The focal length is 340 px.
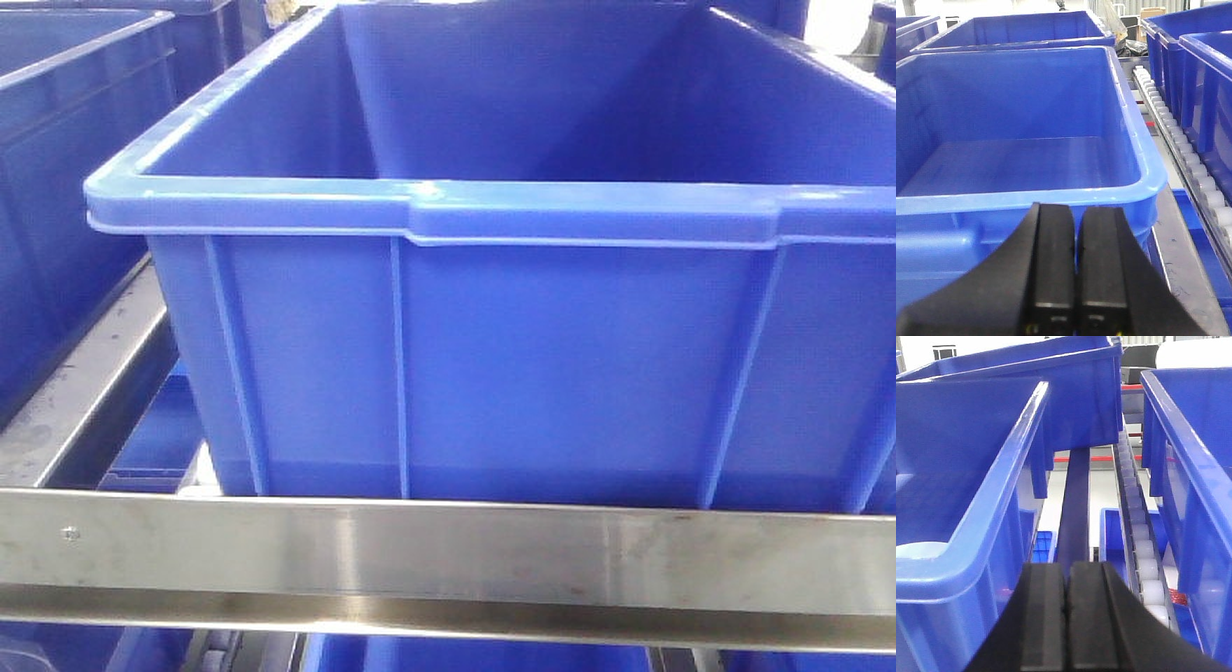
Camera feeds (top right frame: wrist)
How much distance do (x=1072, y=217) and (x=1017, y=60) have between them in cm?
47.6

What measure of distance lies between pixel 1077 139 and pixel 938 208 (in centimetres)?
43.3

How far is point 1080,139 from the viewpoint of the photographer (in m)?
0.61

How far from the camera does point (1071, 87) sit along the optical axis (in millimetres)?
570

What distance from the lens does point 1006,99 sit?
1.914 ft

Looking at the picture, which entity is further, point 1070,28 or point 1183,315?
point 1070,28

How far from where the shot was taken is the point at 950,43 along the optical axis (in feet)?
2.50

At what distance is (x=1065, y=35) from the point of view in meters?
1.02

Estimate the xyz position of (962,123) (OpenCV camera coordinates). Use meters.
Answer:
(-0.177, -0.079, 0.604)

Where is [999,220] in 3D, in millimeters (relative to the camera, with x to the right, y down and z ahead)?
(-35, 29, 192)

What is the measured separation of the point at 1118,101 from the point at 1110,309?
0.28 meters

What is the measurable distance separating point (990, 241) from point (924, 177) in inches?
14.66

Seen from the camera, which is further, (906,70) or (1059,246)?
(906,70)

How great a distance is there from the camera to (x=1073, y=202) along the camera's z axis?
183mm

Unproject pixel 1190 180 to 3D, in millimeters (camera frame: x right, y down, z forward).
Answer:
(189, 19, 518)

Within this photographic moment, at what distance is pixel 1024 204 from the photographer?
186mm

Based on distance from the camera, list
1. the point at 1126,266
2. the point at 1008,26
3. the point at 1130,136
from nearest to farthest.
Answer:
the point at 1126,266 < the point at 1130,136 < the point at 1008,26

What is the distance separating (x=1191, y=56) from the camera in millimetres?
530

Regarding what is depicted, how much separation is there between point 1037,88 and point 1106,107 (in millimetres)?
143

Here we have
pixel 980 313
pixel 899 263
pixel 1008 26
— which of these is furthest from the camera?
pixel 1008 26

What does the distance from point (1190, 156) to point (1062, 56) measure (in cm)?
26.1

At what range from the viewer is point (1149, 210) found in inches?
7.66

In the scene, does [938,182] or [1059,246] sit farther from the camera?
[938,182]
